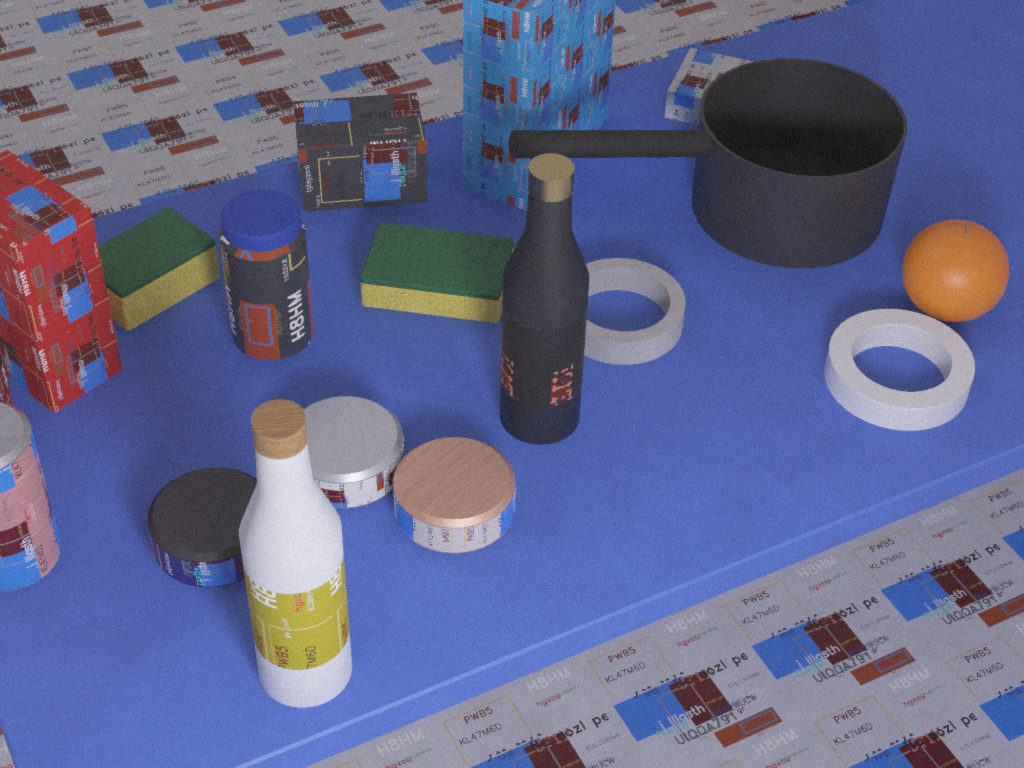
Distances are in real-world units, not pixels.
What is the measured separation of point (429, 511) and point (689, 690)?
2.495 ft

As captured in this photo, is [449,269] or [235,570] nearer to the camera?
[235,570]

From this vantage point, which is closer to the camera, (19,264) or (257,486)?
(257,486)

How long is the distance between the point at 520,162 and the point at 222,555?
46.1cm

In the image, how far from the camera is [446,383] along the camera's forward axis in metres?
1.264

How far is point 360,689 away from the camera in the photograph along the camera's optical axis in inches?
41.80

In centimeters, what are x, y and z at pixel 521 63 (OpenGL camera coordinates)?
(0.8, 25.5, -131.8)

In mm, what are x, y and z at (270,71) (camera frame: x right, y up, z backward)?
(-384, 496, -2631)

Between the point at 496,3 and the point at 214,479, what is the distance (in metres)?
0.438

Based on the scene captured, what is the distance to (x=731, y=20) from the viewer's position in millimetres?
2768

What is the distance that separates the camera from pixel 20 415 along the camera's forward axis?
1061 millimetres

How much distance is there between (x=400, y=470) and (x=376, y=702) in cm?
17.2

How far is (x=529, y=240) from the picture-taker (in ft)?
3.644

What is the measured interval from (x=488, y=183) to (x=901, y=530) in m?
0.812

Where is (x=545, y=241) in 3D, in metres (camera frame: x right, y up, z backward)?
(0.022, 0.095, -1.103)

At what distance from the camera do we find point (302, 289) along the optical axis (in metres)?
1.242

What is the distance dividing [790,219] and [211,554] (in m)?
0.544

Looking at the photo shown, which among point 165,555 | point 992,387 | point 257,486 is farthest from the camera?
point 992,387

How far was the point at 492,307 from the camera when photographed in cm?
130.1

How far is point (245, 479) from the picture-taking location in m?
1.142

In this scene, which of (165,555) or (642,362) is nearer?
(165,555)

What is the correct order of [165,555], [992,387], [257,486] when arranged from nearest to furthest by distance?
[257,486] → [165,555] → [992,387]

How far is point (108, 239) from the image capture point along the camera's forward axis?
137.8 centimetres
